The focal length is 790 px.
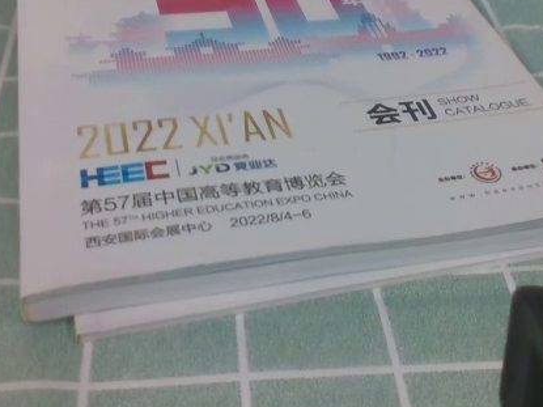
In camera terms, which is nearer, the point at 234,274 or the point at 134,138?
the point at 234,274

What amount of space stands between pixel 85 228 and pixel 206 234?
41mm

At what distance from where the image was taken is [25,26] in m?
0.359

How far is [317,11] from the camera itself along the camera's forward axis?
15.00 inches

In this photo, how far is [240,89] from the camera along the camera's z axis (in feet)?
1.090

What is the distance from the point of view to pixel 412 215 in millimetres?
285

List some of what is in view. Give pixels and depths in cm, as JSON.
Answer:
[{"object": "white HEEC catalogue", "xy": [291, 88], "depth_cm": 33.5}]

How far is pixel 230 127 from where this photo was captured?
314 millimetres

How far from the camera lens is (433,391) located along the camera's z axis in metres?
0.251

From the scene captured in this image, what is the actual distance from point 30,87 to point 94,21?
0.055 meters

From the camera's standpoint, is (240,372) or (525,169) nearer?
(240,372)

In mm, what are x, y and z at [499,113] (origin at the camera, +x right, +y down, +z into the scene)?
(95, -38, 330)

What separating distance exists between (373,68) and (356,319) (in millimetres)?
128

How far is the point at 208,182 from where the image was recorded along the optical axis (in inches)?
11.45

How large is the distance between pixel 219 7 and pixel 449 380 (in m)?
0.211

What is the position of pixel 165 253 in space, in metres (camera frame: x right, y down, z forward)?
(-0.035, 0.017, 0.266)

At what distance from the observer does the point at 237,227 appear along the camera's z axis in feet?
0.905
